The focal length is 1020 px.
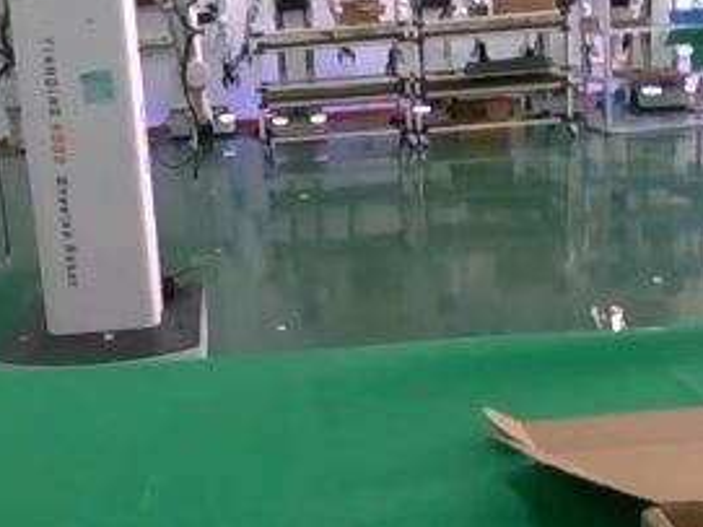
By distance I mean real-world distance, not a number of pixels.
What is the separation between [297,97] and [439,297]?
2704mm

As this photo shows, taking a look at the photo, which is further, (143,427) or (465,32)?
(465,32)

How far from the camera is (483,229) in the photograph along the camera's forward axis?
4.26m

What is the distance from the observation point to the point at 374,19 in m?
6.11

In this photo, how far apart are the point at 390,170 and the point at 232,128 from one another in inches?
50.01

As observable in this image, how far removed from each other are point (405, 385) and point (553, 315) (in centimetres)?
256.6

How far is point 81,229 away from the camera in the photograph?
2753mm

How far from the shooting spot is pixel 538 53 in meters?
6.12

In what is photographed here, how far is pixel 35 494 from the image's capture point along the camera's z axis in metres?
0.66

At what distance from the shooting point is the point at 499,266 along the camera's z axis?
380.4 centimetres

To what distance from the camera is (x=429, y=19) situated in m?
6.00

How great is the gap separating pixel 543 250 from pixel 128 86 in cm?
185.6

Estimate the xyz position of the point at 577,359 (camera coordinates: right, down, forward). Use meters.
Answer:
(0.182, 0.079, 0.862)

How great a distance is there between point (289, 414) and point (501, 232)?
11.508 feet

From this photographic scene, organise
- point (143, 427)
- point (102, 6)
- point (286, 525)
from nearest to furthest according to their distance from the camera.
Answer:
1. point (286, 525)
2. point (143, 427)
3. point (102, 6)

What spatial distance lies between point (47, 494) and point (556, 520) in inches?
12.71

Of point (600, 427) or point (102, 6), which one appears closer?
point (600, 427)

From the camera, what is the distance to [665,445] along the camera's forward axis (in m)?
0.69

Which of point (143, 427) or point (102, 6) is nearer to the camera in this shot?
point (143, 427)

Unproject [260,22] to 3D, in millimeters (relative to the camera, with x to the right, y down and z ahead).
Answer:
(-545, -1429, 6053)

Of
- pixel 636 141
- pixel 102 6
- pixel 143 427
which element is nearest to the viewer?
pixel 143 427

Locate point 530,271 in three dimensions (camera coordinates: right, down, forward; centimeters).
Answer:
(62.2, 2.9, 372.3)

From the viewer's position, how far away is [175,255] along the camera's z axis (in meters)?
4.09
